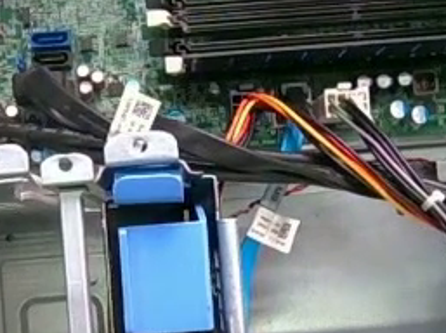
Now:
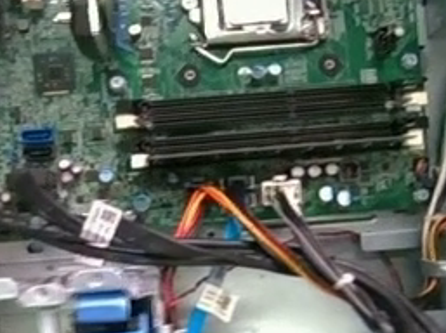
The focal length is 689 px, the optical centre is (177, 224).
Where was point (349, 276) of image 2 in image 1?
[439, 194]
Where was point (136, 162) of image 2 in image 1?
[170, 66]
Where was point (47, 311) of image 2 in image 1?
[71, 191]
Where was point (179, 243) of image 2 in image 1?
[232, 146]
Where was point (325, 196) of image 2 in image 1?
[396, 113]
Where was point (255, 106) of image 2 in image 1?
[311, 5]
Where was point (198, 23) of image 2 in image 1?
out of view
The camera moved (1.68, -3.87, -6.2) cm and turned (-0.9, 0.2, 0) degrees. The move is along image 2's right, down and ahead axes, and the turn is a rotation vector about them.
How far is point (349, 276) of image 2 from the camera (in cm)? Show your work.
Match in image 1: (439, 194)
Lens distortion: small
Without the rotation = (439, 194) rotated by (0.9, -0.2, 0) degrees = (436, 183)
Disparity in y = 183 − 276 = -93 px
Pixels from centre = 183 − 224 = -41 px
Depth = (focal length × move down − pixels from centre × move ahead) ÷ disparity = (689 × (-3.87) − (-41) × (-6.2)) ÷ (-93) = (-2666.43 − 254.2) ÷ (-93) = -2920.63 ÷ (-93) = 31.4 cm
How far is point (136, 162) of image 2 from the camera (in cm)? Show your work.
Match in image 1: (170, 66)
Lens distortion: small
Without the rotation = (170, 66) rotated by (0.9, -0.2, 0) degrees = (168, 55)
Disparity in y = 55 − 162 = -107 px
Pixels from centre = 55 − 224 = -169 px
Depth = (focal length × move down − pixels from centre × move ahead) ÷ disparity = (689 × (-3.87) − (-169) × (-6.2)) ÷ (-107) = (-2666.43 − 1047.8) ÷ (-107) = -3714.23 ÷ (-107) = 34.7 cm
